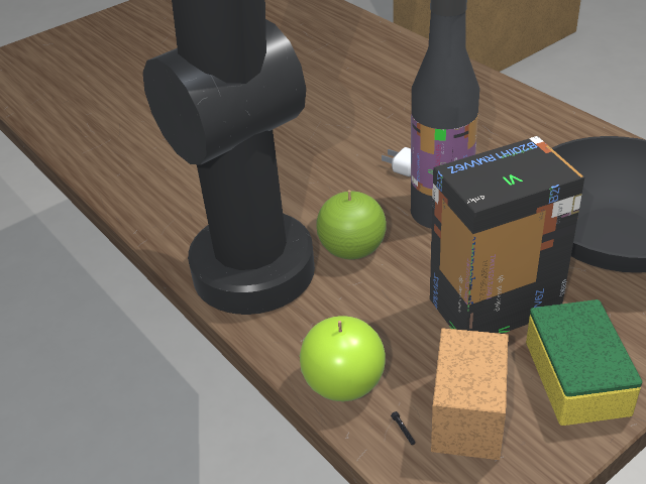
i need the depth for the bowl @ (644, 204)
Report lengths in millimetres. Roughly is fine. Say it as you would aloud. eight hundred four millimetres
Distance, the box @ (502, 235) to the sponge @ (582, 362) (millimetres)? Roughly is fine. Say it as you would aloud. one hundred eleven millimetres
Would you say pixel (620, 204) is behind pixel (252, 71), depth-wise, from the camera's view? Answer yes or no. yes
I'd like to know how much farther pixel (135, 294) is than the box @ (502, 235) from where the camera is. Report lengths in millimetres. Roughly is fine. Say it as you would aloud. one thousand two hundred eight millimetres
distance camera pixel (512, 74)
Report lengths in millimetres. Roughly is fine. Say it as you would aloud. two thousand four hundred forty-three millimetres
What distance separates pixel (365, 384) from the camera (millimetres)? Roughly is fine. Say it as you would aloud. six hundred twenty-five millimetres
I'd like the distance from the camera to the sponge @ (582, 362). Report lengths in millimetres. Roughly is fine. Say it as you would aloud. six hundred seventeen millimetres
